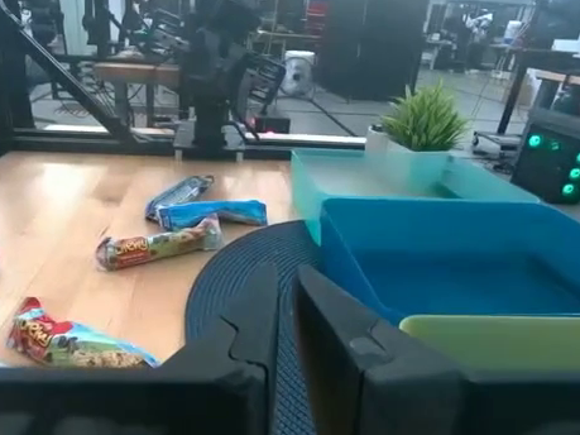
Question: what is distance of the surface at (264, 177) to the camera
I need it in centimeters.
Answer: Roughly 68.7 cm from the viewpoint.

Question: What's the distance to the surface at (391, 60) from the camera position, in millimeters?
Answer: 5290 mm from the camera.

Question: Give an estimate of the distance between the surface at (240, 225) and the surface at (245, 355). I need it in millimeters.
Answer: Best guess: 456 mm.

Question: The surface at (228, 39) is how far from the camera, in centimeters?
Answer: Looks like 55.5 cm.

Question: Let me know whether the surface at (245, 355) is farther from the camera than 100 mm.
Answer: no

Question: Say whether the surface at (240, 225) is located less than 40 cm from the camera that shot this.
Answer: no

